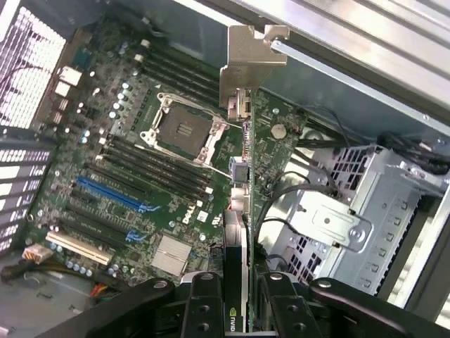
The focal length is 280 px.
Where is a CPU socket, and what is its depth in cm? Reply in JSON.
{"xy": [186, 129], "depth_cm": 36.4}
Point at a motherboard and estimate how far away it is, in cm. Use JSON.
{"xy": [133, 197], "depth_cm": 36.6}
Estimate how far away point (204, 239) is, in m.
0.369
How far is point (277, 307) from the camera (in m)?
0.083
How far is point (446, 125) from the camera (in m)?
0.229
